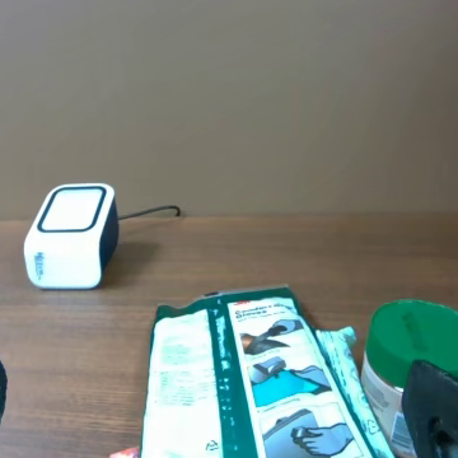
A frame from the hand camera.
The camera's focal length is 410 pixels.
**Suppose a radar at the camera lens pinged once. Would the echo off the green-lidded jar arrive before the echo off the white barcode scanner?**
yes

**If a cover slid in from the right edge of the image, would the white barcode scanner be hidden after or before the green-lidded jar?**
after

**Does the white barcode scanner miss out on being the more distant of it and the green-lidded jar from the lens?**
no

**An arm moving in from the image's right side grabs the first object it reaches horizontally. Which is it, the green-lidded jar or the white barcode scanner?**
the green-lidded jar

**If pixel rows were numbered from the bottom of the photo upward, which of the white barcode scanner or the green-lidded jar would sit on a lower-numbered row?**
the green-lidded jar

